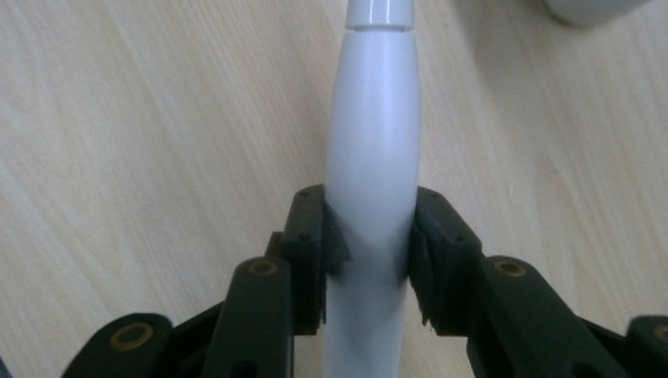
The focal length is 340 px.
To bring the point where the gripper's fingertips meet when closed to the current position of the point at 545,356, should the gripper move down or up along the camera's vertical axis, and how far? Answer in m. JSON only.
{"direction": "down", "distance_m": 0.017}

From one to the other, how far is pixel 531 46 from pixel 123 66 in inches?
6.78

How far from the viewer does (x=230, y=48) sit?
0.14 metres

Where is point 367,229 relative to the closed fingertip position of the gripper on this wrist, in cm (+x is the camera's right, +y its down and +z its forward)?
(0.0, 0.4, -2.5)

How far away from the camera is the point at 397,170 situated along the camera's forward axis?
8.4cm

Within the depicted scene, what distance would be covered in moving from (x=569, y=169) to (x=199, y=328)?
0.17m

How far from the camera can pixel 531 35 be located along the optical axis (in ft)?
0.48

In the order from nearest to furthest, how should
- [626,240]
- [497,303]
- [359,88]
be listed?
1. [497,303]
2. [359,88]
3. [626,240]

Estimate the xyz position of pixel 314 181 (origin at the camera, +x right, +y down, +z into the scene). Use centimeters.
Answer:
(-0.8, -0.3, 14.9)

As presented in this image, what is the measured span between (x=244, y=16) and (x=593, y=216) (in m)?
0.18

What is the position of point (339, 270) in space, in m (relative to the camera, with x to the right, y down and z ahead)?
(0.002, 0.022, 0.093)

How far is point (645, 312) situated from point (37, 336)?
287mm

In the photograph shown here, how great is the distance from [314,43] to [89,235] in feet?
0.41

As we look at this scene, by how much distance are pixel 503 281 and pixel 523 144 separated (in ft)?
0.36

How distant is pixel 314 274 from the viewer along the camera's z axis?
2.88 inches

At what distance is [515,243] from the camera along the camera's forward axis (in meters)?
0.16

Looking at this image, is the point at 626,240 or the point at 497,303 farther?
the point at 626,240

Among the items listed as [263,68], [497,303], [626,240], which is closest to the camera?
[497,303]

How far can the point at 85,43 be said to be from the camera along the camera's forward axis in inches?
5.36

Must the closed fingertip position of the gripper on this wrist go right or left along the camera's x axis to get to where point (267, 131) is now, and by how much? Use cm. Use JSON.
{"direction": "left", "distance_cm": 3.7}

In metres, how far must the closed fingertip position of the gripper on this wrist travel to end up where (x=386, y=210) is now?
0.03

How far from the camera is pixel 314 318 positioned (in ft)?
0.24

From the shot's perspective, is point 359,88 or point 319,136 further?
point 319,136

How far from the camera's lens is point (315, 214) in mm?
85

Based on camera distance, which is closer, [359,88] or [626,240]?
[359,88]

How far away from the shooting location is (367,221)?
0.09 meters

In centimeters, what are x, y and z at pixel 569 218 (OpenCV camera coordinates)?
(11.1, 1.4, 16.0)
